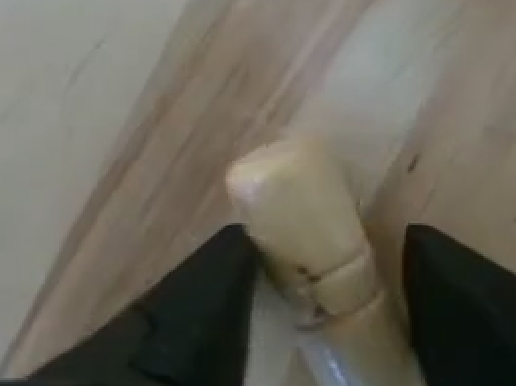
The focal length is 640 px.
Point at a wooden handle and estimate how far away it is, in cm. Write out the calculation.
Position in the image: (286, 184)
Edges: (301, 343), (390, 302)
Size in the image = √((390 - 301)² + (343 - 302)²) = 98 px
Actual size ≈ 1.4 cm
Depth = focal length · actual size / size in the image = 640 · 1.4 / 98 = 9.1 cm
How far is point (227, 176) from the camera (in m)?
0.09
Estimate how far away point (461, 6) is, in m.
0.09
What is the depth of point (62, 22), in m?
0.08
